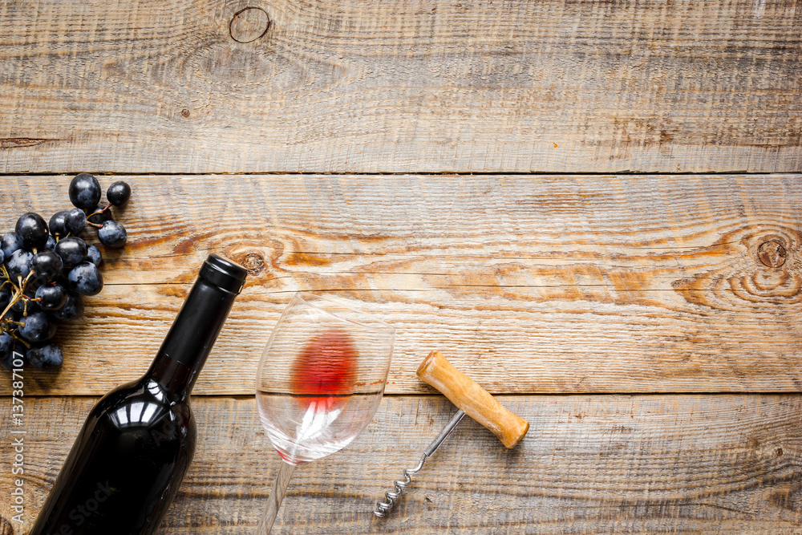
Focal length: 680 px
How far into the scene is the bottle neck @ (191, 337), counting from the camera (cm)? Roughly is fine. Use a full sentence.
The bottle neck @ (191, 337) is at a depth of 40 centimetres.
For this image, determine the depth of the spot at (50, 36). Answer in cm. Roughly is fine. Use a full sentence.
The spot at (50, 36) appears at a camera distance of 51 centimetres.
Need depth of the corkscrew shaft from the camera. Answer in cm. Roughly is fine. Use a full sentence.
From where the picture was taken, the corkscrew shaft is about 50 centimetres away.
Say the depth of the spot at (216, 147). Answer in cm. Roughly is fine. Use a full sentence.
The spot at (216, 147) appears at a camera distance of 51 centimetres.
